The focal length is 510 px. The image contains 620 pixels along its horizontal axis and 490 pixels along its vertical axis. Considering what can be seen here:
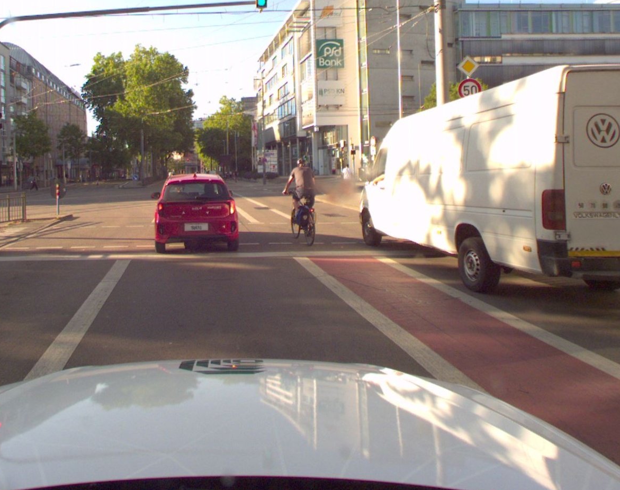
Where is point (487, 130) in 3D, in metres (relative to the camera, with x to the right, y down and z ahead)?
(2.11, -1.41, 6.67)

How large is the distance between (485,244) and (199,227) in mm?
4708

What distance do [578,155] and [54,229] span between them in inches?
479

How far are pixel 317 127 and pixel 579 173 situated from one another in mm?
61684

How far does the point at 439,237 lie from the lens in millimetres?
7935

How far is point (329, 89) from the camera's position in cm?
6477

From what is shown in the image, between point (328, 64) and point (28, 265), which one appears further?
point (328, 64)

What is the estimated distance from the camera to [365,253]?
389 inches

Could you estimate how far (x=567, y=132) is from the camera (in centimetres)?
549

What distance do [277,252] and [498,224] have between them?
4324mm

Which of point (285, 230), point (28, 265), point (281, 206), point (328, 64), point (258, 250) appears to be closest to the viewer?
point (28, 265)

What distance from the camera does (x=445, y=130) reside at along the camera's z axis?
7739 millimetres

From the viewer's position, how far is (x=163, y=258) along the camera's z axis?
8.90m

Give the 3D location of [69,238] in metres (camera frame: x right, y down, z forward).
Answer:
(-5.56, -0.08, 11.16)

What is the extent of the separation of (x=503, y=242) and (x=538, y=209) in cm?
73

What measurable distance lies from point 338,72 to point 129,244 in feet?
194

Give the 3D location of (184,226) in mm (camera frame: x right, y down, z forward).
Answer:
(-2275, -320, 9031)

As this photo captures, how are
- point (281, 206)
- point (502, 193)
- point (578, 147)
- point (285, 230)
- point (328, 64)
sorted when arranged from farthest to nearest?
point (328, 64) > point (281, 206) > point (285, 230) > point (502, 193) > point (578, 147)

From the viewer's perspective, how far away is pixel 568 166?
5.53 meters

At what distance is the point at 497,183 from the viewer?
6.43 m

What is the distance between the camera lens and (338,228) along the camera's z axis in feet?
45.1

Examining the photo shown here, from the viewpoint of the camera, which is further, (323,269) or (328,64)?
(328,64)

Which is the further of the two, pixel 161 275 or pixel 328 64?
pixel 328 64
